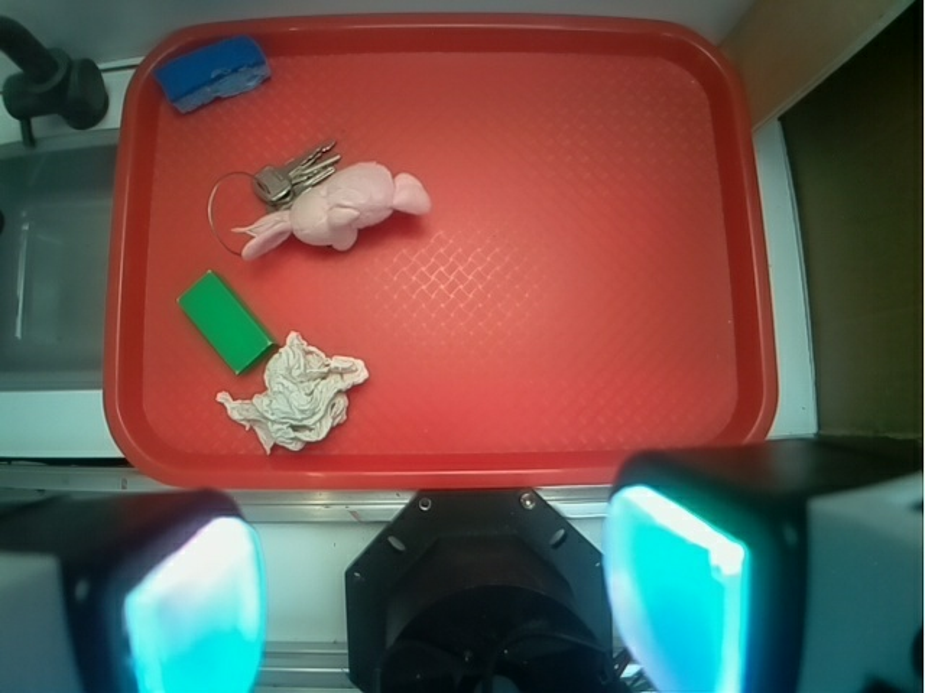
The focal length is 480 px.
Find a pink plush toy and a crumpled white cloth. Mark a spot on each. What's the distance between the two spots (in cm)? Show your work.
Pink plush toy: pixel (340, 208), depth ≈ 28.0 cm
Crumpled white cloth: pixel (297, 393), depth ≈ 28.4 cm
Difference in the image plane ≈ 11.3 cm
Depth difference = 28.4 − 28.0 = 0.4 cm
Straight-line distance = √(difference in the image plane² + depth difference²) = √(11.3² + 0.4²) = 11.3 cm
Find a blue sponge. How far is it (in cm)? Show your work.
Location: (214, 68)
Edge pixels: (202, 46), (221, 98)
Size in the image = √((221 − 202)² + (98 − 46)²) = 55 px
Real size ≈ 3.6 cm
Depth = focal length × real size ÷ size in the image = 480 × 3.6 ÷ 55 = 31.4 cm
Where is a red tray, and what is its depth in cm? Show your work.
Location: (607, 217)
Edge pixels: (110, 251), (765, 251)
Size in the image = 765 − 110 = 655 px
Real size ≈ 42.3 cm
Depth = focal length × real size ÷ size in the image = 480 × 42.3 ÷ 655 = 31.0 cm
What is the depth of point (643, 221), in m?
0.312
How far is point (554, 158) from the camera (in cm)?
31.4
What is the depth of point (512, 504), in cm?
26.8
